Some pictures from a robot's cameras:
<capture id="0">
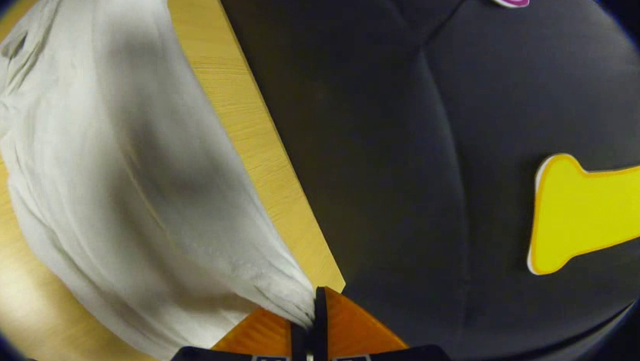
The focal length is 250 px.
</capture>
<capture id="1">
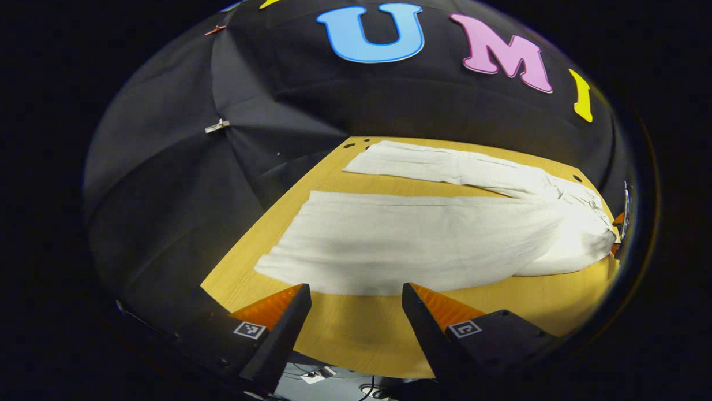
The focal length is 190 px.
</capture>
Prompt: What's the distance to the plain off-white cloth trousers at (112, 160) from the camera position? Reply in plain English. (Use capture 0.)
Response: Close to 117 millimeters.

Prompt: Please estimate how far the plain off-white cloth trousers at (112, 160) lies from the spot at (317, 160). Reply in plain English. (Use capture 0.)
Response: Close to 263 millimeters.

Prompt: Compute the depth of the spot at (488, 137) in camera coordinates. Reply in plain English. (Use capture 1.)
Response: Approximately 503 millimeters.

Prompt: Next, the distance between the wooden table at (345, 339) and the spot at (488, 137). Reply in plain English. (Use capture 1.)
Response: Estimated: 747 millimeters.

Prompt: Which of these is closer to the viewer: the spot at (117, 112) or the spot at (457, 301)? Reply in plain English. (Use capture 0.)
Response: The spot at (117, 112) is nearer the lens.

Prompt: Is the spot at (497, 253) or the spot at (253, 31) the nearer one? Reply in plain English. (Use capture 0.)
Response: Looks like the spot at (497, 253).

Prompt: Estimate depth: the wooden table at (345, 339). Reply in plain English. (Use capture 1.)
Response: About 159 millimeters.

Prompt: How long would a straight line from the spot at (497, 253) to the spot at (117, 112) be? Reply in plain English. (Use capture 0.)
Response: approx 420 millimeters

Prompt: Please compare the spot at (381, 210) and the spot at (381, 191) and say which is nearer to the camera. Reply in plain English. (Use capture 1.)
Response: It's the spot at (381, 210).

